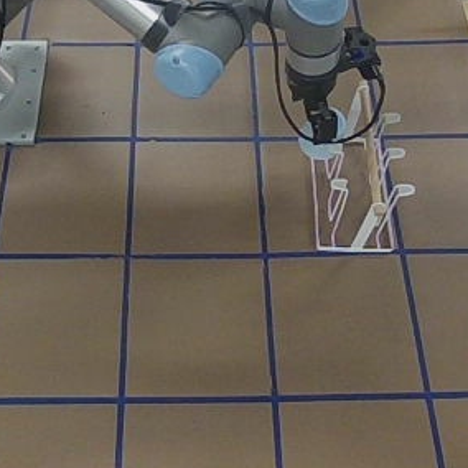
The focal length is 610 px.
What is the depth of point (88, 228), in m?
1.087
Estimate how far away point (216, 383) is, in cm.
95.3
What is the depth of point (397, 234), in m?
1.067
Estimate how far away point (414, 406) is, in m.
0.932
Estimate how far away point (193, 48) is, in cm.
71.5
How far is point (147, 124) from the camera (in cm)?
119.2
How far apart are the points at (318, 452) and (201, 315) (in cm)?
26.8
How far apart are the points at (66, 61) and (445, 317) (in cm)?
86.8
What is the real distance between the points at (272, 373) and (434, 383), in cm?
25.2
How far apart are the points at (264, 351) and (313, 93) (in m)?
0.419
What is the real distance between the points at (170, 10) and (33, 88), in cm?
58.4
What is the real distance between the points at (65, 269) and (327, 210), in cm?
47.4
